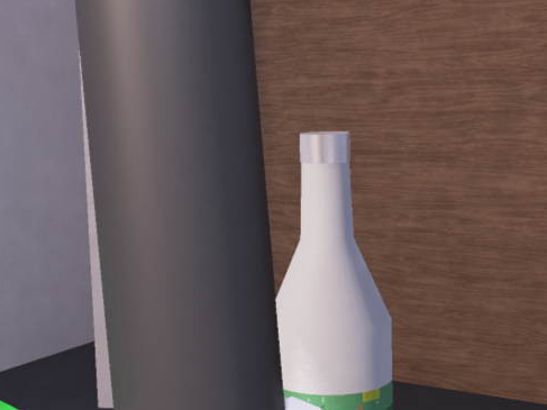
Q: Could you estimate how far the bottle at (338, 319) is from the camera?
A: About 0.627 metres
Q: I'd like to know the distance between the bottle at (338, 319) and the point at (155, 44).
A: About 0.255 metres
Q: how far away is the point at (187, 35) from the camera in this shot
A: About 0.428 metres
